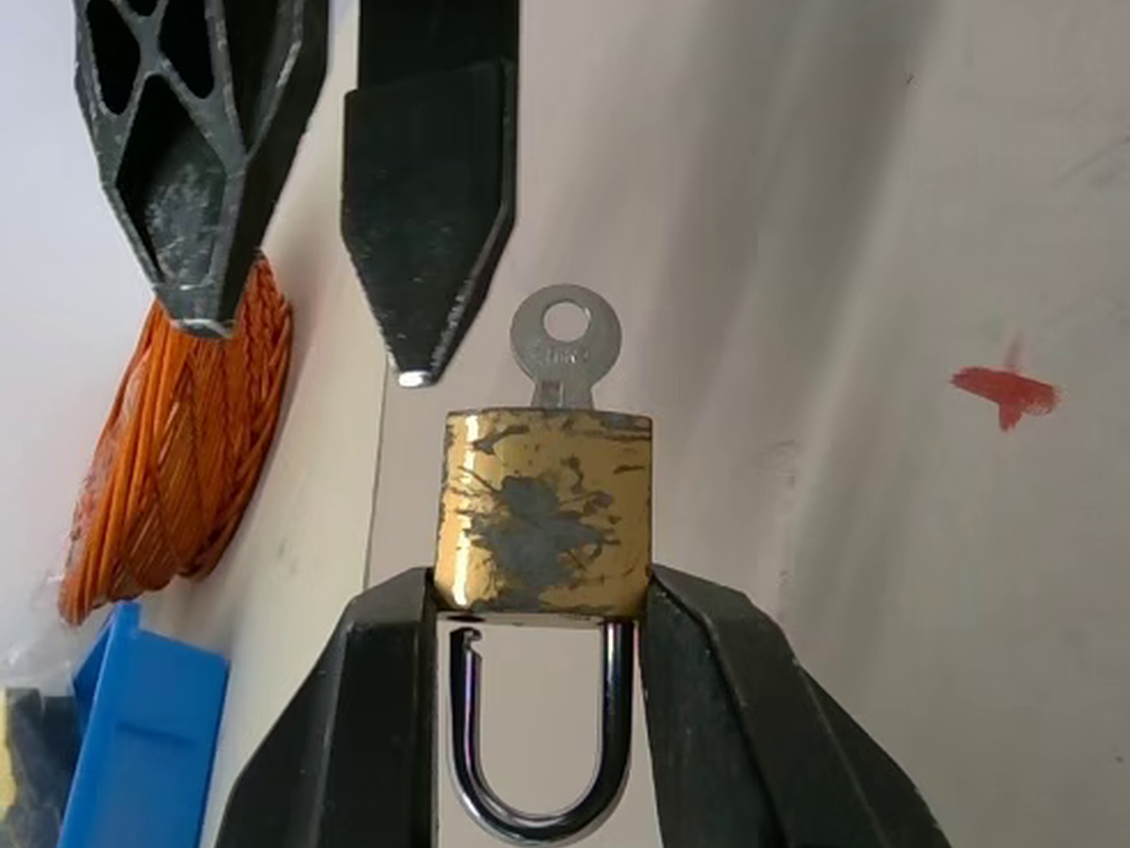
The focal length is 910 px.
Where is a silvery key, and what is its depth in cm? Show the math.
Pixel: (561, 350)
Endpoints: (511, 345), (621, 345)
Size in the image = 621 − 511 = 110 px
Physical size ≈ 1.3 cm
Distance = focal length × physical size ÷ size in the image = 910 × 1.3 ÷ 110 = 10.8 cm
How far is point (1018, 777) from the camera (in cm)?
9.9
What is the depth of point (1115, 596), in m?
0.10
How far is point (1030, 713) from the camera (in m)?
0.10
